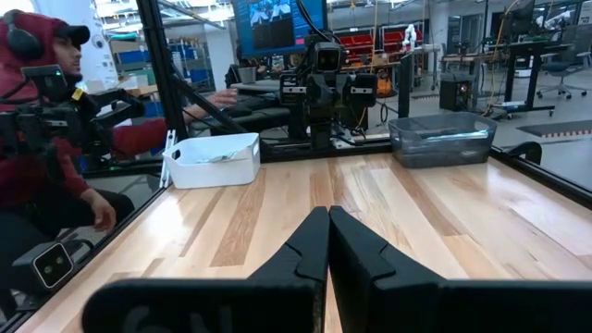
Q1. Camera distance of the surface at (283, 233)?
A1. 17.6 inches

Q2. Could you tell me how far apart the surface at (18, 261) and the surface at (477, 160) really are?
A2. 30.1 inches

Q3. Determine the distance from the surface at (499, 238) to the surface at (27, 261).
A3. 22.8 inches

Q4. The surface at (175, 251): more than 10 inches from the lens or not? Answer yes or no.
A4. yes

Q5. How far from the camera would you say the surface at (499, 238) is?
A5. 15.2 inches

